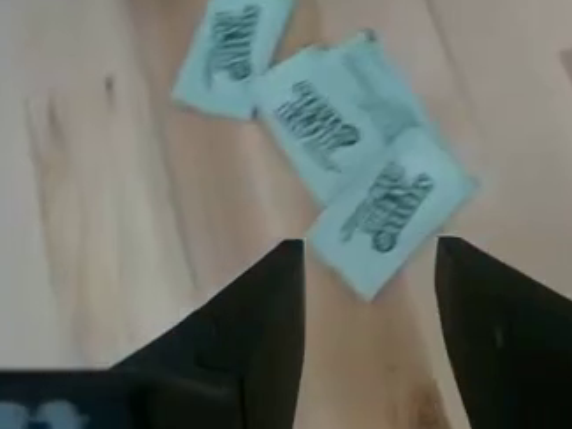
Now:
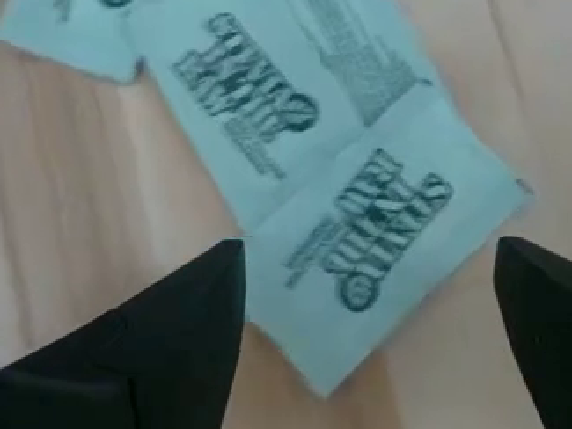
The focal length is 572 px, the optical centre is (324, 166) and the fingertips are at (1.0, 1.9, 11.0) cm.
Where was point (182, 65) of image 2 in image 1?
[280, 111]
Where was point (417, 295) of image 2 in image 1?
[417, 243]
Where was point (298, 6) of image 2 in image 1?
[345, 76]
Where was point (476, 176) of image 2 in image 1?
[447, 176]
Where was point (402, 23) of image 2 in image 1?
[404, 85]
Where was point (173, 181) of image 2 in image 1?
[276, 177]
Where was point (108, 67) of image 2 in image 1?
[236, 113]
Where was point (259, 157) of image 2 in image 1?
[326, 161]
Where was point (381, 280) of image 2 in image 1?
[396, 234]
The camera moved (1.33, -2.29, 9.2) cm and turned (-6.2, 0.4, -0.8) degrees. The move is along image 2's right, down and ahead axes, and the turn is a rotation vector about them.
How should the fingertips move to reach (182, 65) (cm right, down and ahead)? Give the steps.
Same point in image 1: (280, 111)
Lens distortion: small
Without the rotation = (280, 111) rotated by (6.2, -0.4, 0.8) degrees = (276, 47)
Parallax in x = 276 − 182 = 94 px
Pixels from centre = 276 − 324 = -48 px
Depth = (focal length × move right − pixels from centre × move ahead) / parallax = (572 × 1.33 − (-48) × 9.2) / 94 = (760.76 − (-441.6)) / 94 = 1202.36 / 94 = 12.8 cm
Right of the camera = (x − centre x) × depth / focal length = (182 − 324) × 12.8 / 572 = -3.2 cm
Down from the camera = (y − centre y) × depth / focal length = (65 − 166) × 12.8 / 572 = -2.3 cm
From the fingertips = (right, down, depth) − fingertips = (-3.2, -2.3, 12.8) − (1.0, 1.9, 11.0) = (-4.2, -4.2, 1.8) cm
Would closing now pinch that exact spot? no
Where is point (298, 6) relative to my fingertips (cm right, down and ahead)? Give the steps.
Same point in image 1: (345, 76)
Lens distortion: small
Without the rotation = (345, 76) rotated by (6.2, -0.4, 0.8) degrees = (343, 12)
Parallax in x = 343 − 298 = 45 px
Pixels from centre = 343 − 324 = 19 px
Depth = (focal length × move right − pixels from centre × move ahead) / parallax = (572 × 1.33 − 19 × 9.2) / 45 = (760.76 − 174.8) / 45 = 585.96 / 45 = 13.0 cm
Right of the camera = (x − centre x) × depth / focal length = (298 − 324) × 13.0 / 572 = -0.6 cm
Down from the camera = (y − centre y) × depth / focal length = (6 − 166) × 13.0 / 572 = -3.6 cm
From the fingertips = (right, down, depth) − fingertips = (-0.6, -3.6, 13.0) − (1.0, 1.9, 11.0) = (-1.6, -5.5, 2.0) cm
Would closing now pinch that exact spot? no
